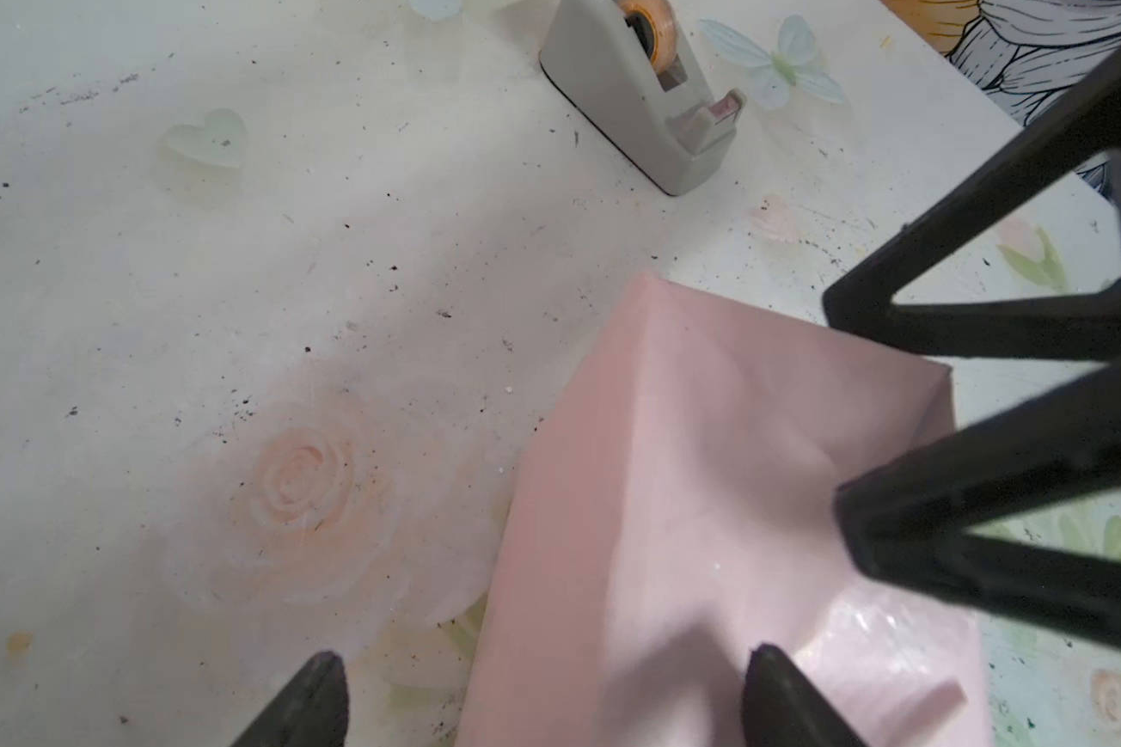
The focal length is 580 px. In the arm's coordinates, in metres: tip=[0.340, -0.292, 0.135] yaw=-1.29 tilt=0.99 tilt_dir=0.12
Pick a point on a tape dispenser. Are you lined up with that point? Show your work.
Tape dispenser: pixel (627, 83)
Where the gripper would land, going straight down: (459, 694)
Error right in the picture ≈ 0.068 m
Error up in the picture ≈ 0.267 m
Picture right, in the arm's axes = (cos(yaw), sin(yaw)) = (cos(-1.29), sin(-1.29)) = (0.277, -0.961)
Picture up, in the arm's axes = (-sin(yaw), cos(yaw)) = (0.961, 0.277)
Move = error right × picture right + error up × picture up = 0.068 × (0.277, -0.961) + 0.267 × (0.961, 0.277) = (0.275, 0.009) m
Goal = tip + move = (0.340, -0.292) + (0.275, 0.009) = (0.615, -0.283) m
Length of the move = √(0.275² + 0.009²) = 0.275 m
Lined up (within 0.02 m)? 0.275 ≥ 0.02, so no
